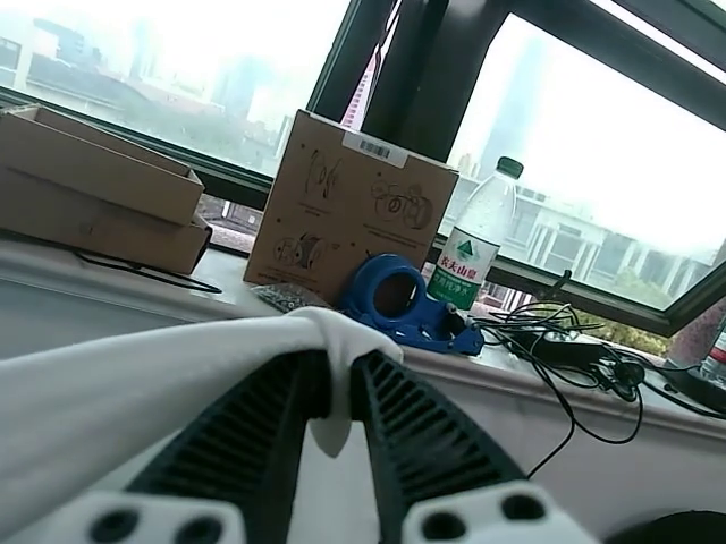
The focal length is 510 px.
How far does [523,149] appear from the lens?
0.971 metres

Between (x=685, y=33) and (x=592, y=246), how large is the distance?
434 mm

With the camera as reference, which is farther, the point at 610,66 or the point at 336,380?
the point at 610,66

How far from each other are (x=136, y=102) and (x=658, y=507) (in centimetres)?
99.6

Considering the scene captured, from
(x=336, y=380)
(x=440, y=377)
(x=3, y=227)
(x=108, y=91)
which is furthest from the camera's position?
(x=108, y=91)

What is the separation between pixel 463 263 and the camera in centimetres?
60.0

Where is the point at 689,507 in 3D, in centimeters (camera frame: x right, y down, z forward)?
(45.9, 34.4, 74.7)

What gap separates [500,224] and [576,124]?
19.42 inches

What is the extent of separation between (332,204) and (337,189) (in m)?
0.015

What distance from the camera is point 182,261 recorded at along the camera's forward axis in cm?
44.4

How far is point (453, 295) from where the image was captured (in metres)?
0.608

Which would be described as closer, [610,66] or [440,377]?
[440,377]

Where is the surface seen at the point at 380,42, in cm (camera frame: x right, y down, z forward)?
(0.7, -31.9, 71.0)

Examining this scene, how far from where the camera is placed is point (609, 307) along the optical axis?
116.0cm

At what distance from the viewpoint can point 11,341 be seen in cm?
41.0

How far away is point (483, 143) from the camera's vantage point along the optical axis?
3.104ft

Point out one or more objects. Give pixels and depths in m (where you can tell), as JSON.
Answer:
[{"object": "cardboard box", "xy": [353, 210], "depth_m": 0.514}, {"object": "shirt", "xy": [137, 387]}, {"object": "bottle", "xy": [475, 249], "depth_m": 0.598}]

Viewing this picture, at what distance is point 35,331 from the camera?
1.356 ft
